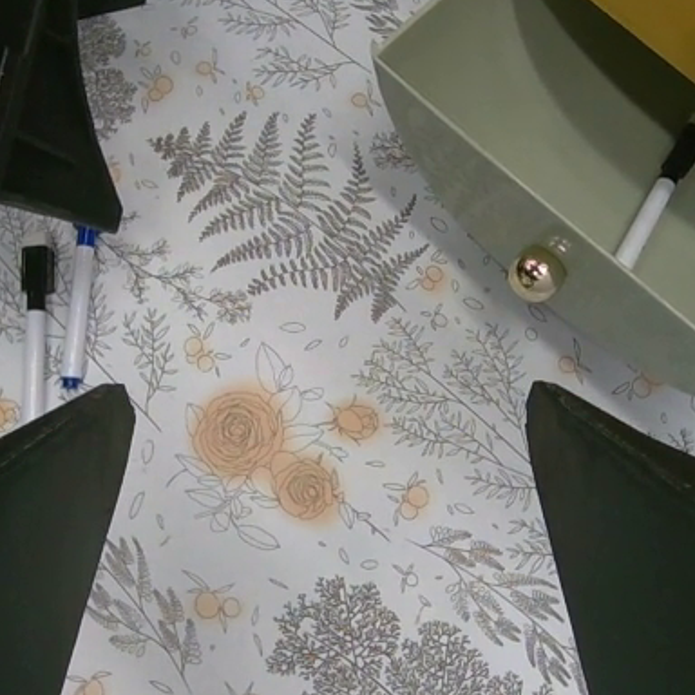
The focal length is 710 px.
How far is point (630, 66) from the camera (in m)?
0.356
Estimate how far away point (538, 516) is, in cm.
32.7
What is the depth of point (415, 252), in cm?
36.3
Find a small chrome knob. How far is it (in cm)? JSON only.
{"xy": [536, 276], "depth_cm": 29.1}
